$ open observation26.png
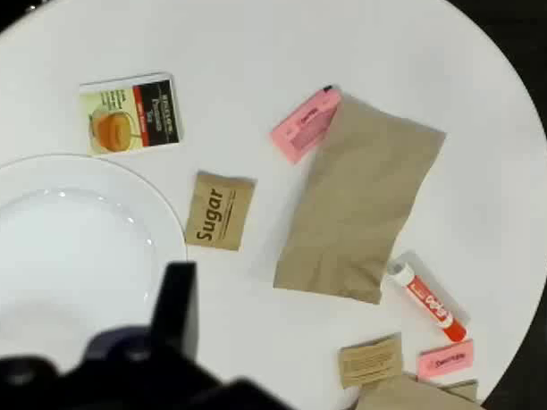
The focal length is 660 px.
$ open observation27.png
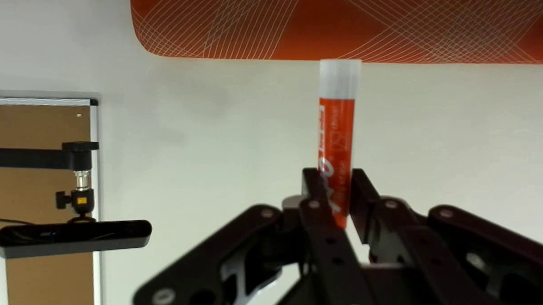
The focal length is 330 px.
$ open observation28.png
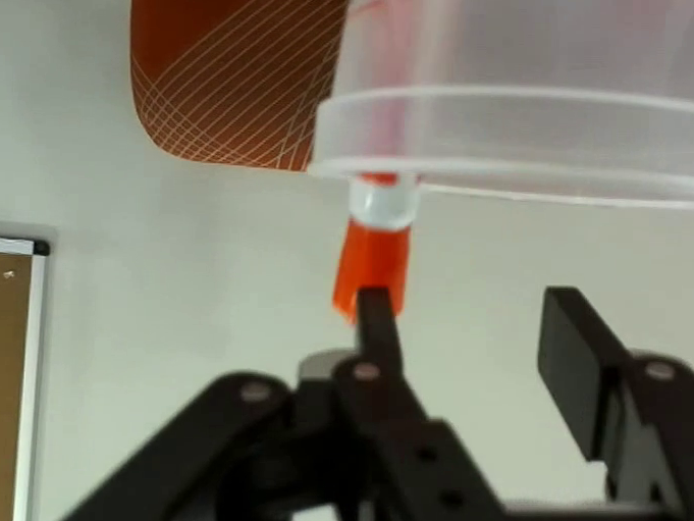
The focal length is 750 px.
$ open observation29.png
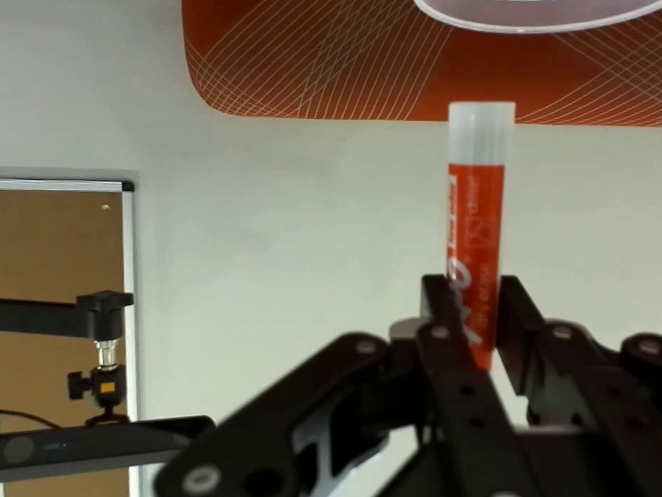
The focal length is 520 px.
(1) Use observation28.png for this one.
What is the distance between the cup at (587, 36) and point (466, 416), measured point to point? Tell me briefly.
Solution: I get 97.0 centimeters.
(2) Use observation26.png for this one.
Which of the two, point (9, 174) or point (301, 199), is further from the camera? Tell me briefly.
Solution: Point (301, 199) is further away.
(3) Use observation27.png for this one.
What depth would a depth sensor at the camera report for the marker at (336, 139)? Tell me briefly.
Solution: Somewhere near 14.8 centimeters.
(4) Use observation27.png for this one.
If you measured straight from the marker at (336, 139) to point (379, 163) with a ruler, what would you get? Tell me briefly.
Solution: It's about 104.5 centimeters.
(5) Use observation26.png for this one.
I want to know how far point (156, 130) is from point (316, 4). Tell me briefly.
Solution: My estimate is 14.8 centimeters.
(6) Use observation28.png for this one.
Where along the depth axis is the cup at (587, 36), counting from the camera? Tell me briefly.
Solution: Depth: 11.3 centimeters.
